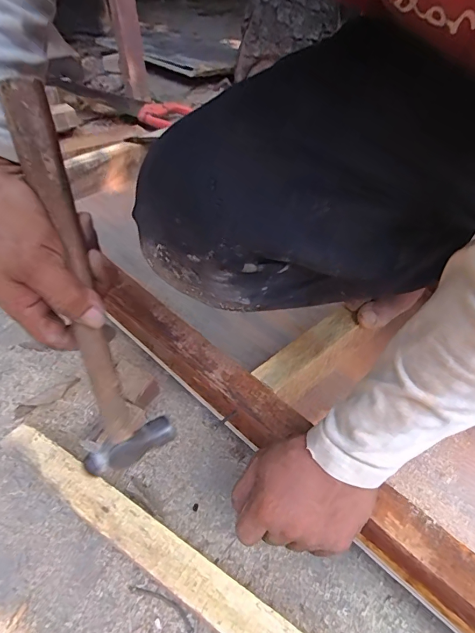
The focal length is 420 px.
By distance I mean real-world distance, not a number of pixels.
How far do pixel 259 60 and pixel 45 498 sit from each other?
1.252m

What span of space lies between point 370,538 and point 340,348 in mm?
213

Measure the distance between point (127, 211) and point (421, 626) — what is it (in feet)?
2.636

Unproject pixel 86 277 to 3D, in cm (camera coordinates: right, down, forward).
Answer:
(-11.0, -2.7, 32.2)

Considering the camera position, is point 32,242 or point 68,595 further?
point 68,595

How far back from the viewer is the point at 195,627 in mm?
362

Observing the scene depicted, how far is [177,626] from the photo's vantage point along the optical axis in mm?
362

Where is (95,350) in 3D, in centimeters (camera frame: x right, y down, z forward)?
(-11.1, 2.9, 33.9)

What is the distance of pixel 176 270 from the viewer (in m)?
0.256

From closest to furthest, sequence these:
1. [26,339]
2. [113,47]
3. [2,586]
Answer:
[2,586]
[26,339]
[113,47]

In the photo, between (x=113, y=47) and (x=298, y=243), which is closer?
(x=298, y=243)

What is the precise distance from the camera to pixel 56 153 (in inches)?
11.94

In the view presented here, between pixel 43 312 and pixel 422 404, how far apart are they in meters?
0.276

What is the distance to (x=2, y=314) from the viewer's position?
670 mm

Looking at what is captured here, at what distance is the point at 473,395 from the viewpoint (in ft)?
0.801

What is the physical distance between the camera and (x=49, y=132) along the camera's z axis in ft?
0.978

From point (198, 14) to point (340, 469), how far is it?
8.724ft

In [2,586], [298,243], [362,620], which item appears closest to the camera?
[298,243]

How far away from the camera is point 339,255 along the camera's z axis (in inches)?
10.36

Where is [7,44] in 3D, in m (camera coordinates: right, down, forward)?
(-0.151, -0.178, 0.309)

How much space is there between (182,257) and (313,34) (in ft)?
4.147

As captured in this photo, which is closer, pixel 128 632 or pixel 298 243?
pixel 298 243

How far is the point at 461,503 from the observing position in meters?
0.385
